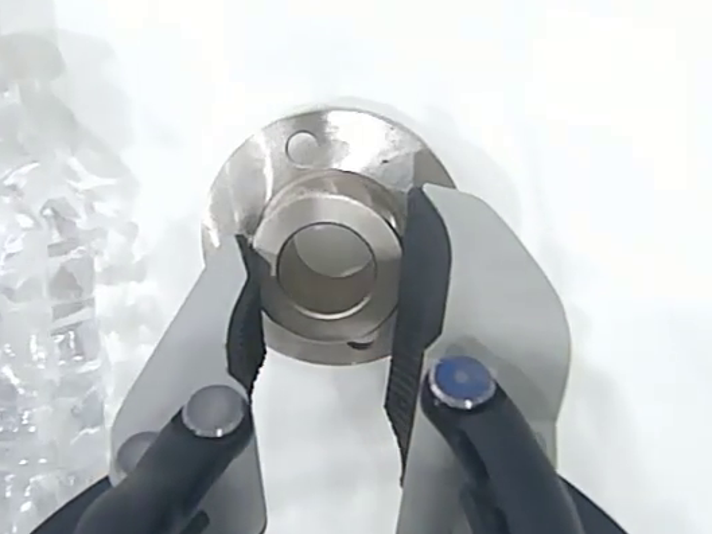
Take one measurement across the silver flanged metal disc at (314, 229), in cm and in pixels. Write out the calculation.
Real size ≈ 5.3 cm
Edges: (270, 347), (360, 110)
Size in pixels = √((360 - 270)² + (347 - 110)²) = 254 px
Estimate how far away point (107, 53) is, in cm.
15.4
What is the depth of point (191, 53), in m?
0.152
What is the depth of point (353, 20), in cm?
14.4
